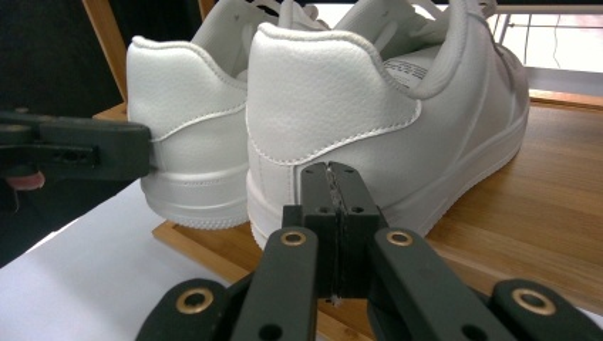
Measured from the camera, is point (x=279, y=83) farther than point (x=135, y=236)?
no
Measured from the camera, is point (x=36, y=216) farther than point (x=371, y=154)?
yes
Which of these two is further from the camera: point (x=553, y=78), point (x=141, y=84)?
It's point (x=553, y=78).
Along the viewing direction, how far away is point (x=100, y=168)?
It's 5.5 inches away.
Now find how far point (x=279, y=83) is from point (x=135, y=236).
About 16.2 inches apart.
